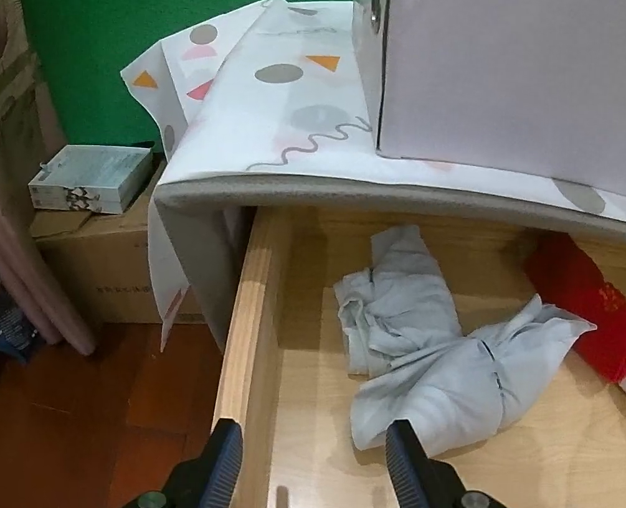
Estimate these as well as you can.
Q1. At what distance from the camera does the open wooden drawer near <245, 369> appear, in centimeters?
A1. 17.4

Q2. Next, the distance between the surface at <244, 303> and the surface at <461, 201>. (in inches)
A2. 4.7

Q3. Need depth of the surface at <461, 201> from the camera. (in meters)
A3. 0.157

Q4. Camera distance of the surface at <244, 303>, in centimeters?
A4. 19.9

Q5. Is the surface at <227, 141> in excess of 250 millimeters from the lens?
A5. no

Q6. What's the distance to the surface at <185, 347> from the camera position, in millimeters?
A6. 622

